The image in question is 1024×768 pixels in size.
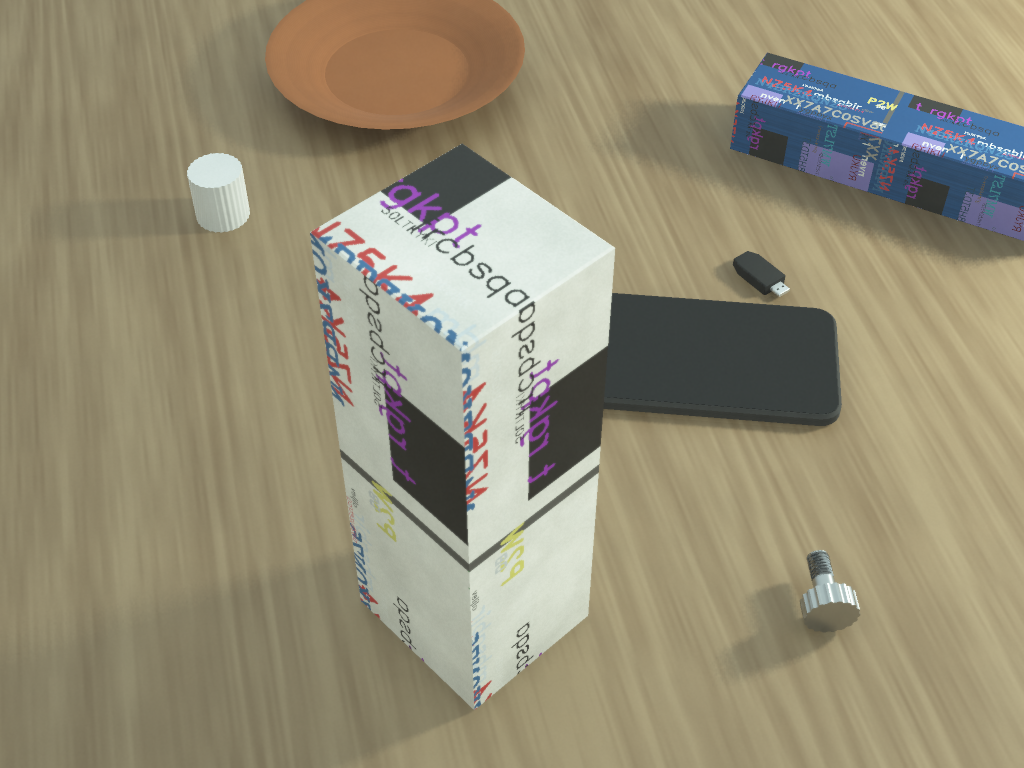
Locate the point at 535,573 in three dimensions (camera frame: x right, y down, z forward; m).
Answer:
(0.009, 0.074, 0.558)

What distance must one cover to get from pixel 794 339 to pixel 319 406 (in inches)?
9.44

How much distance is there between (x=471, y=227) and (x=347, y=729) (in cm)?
23.2

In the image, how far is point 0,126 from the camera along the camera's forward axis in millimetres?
850

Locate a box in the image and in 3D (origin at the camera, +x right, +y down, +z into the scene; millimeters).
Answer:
(468,411), at (-14, 9, 454)

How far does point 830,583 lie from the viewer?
2.015 feet

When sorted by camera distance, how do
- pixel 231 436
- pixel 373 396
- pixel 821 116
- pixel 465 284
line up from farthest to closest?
pixel 821 116 → pixel 231 436 → pixel 373 396 → pixel 465 284

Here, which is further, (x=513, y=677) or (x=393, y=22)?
(x=393, y=22)

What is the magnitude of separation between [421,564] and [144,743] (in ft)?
0.465

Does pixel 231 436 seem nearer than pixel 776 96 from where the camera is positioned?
Yes

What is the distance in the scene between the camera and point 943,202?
791 millimetres

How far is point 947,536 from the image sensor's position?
2.137 ft

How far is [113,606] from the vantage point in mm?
626

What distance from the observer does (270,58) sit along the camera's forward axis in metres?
0.862

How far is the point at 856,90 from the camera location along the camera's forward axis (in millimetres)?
810

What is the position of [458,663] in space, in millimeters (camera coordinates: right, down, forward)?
(-21, 112, 576)

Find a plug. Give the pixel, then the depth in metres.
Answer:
(760, 274), 0.756 metres

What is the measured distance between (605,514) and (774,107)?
0.277 m

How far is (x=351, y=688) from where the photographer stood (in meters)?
0.599
